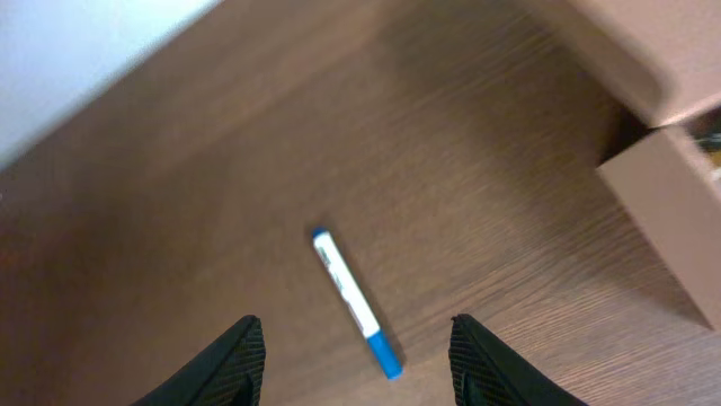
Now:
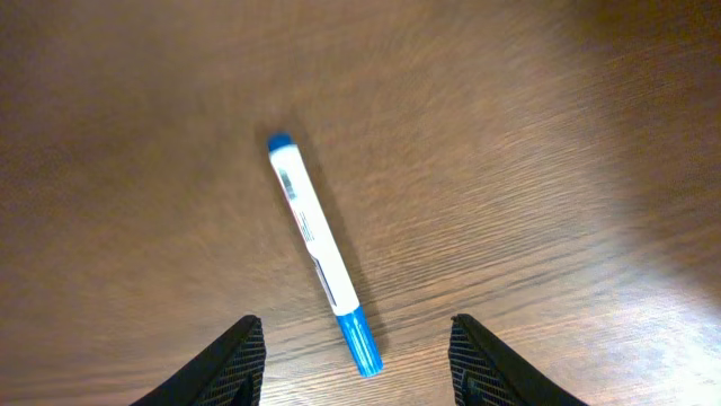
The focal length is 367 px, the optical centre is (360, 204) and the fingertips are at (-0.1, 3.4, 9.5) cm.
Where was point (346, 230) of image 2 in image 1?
[365, 281]
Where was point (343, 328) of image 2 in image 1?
[372, 348]
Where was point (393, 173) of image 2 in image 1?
[389, 239]
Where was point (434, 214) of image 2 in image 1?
[418, 262]
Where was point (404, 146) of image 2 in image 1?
[393, 221]
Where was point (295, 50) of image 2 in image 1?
[322, 179]
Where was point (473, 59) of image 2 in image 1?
[423, 165]
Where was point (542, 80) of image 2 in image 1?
[465, 169]
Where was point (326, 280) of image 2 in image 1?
[355, 314]
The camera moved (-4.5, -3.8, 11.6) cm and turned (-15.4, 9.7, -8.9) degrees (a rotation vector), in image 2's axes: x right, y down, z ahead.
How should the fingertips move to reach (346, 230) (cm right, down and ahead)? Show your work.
In image 1: (365, 281)
Lens distortion: small
Without the rotation = (365, 281) rotated by (15.4, -9.7, 8.9) degrees = (298, 177)
Disparity in y = 177 - 230 = -53 px
Pixels from centre = 177 - 204 = -27 px
Depth = (focal length × move down - pixels from centre × move ahead) / disparity = (367 × (-3.8) - (-27) × 11.6) / (-53) = (-1394.6 - (-313.2)) / (-53) = -1081.4 / (-53) = 20.4 cm
Right of the camera = (x - centre x) × depth / focal length = (346 - 360) × 20.4 / 367 = -0.8 cm
Down from the camera = (y - centre y) × depth / focal length = (230 - 204) × 20.4 / 367 = 1.4 cm
Offset = (right, down, depth) - fingertips = (-0.8, 1.4, 20.4) - (-0.1, 3.4, 9.5) = (-0.7, -2.0, 10.9) cm
Is that point where the fingertips would close? no
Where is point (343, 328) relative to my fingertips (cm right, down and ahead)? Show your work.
In image 1: (372, 348)
Lens distortion: small
Without the rotation = (372, 348) rotated by (15.4, -9.7, 8.9) degrees = (297, 239)
Disparity in y = 239 - 328 = -89 px
Pixels from centre = 239 - 204 = 35 px
Depth = (focal length × move down - pixels from centre × move ahead) / disparity = (367 × (-3.8) - 35 × 11.6) / (-89) = (-1394.6 - 406) / (-89) = -1800.6 / (-89) = 20.2 cm
Right of the camera = (x - centre x) × depth / focal length = (343 - 360) × 20.2 / 367 = -0.9 cm
Down from the camera = (y - centre y) × depth / focal length = (328 - 204) × 20.2 / 367 = 6.8 cm
Offset = (right, down, depth) - fingertips = (-0.9, 6.8, 20.2) - (-0.1, 3.4, 9.5) = (-0.8, 3.4, 10.7) cm
Is that point where the fingertips would close? no
